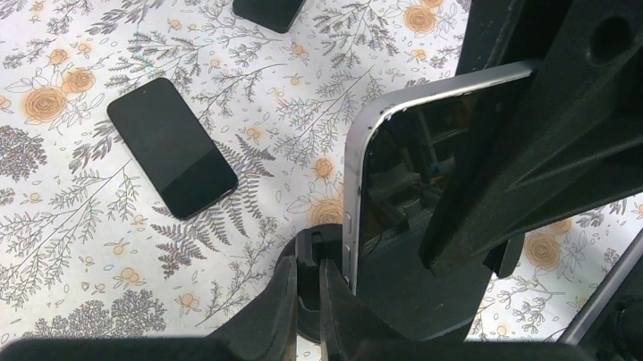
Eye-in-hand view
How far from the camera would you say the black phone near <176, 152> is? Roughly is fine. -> 0.38 m.
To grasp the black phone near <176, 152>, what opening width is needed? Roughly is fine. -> 0.07 m.
